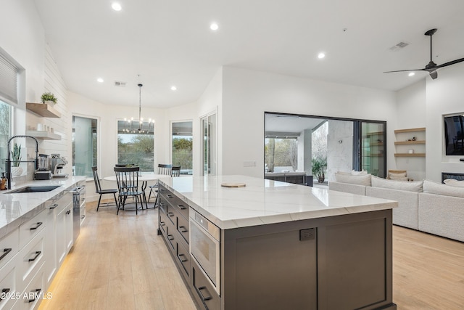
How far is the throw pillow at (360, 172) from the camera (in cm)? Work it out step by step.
Opposite edges: (350, 172), (367, 172)
Real size ≈ 35.9 cm
Size in the image = 367 − 350 = 17 px
Focal length ≈ 240 px
Depth = focal length × real size ÷ size in the image = 240 × 35.9 ÷ 17 = 506.8 cm
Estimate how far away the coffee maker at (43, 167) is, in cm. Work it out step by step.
Opposite edges: (42, 153), (42, 180)
Real size ≈ 36.7 cm
Size in the image = 180 − 153 = 27 px
Depth = focal length × real size ÷ size in the image = 240 × 36.7 ÷ 27 = 326.2 cm
